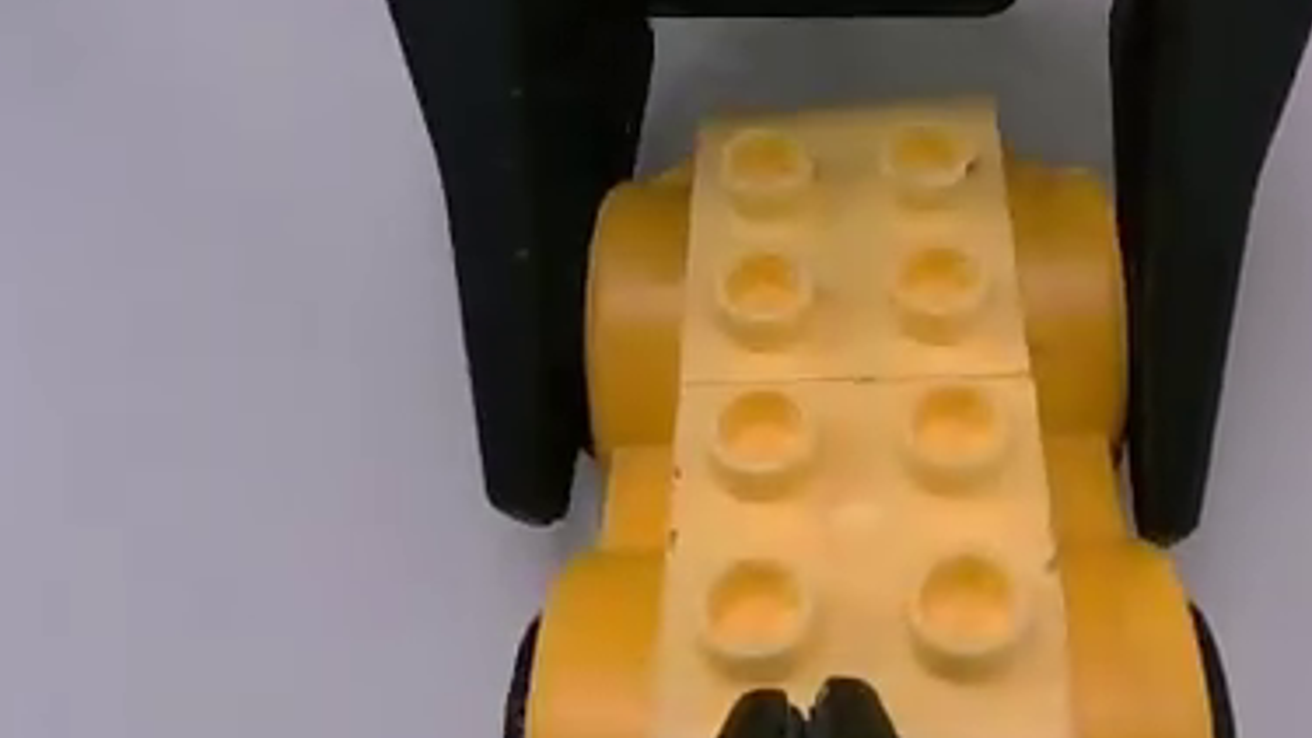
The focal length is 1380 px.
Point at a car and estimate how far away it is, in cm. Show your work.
Position in the image: (855, 456)
Edges: (599, 527), (1184, 589)
Size in pixels = √((1184 − 599)² + (589 − 527)²) = 588 px
True size ≈ 5.2 cm
Distance from the camera = focal length × true size ÷ size in pixels = 1380 × 5.2 ÷ 588 = 12.2 cm
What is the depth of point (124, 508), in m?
0.162
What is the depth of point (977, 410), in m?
0.117
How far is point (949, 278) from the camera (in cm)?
12.7
